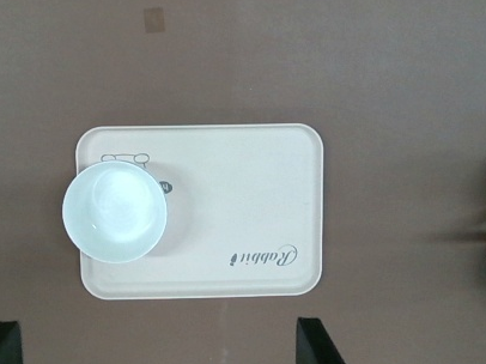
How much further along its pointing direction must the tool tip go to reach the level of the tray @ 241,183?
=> 42.0 cm
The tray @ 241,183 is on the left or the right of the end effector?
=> Right
